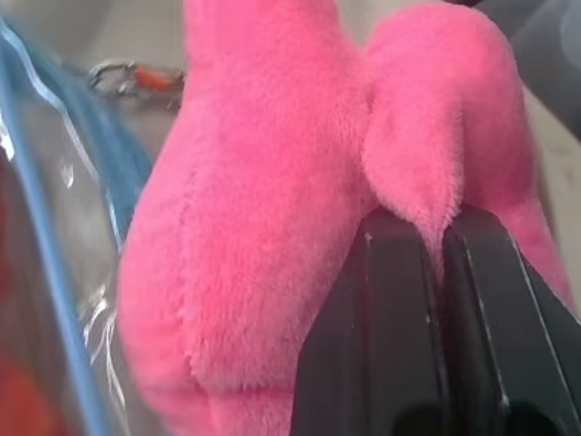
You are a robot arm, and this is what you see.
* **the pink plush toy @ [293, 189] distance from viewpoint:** 90 millimeters.
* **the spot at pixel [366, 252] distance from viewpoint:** 74 millimeters.
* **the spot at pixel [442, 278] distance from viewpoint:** 74 millimeters.
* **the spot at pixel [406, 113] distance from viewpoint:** 92 millimeters.
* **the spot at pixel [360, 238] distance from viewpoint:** 77 millimeters.
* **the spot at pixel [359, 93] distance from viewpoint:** 99 millimeters.
